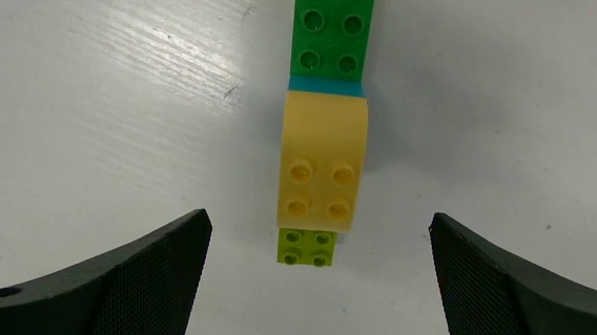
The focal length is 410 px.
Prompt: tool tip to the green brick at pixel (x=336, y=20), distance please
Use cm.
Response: I estimate 7.9 centimeters.

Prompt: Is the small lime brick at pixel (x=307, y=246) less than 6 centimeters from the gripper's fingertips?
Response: No

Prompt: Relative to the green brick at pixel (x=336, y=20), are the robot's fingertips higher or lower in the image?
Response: The robot's fingertips are lower in the image.

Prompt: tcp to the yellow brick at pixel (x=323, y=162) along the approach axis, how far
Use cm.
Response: 1.9 centimeters ahead.

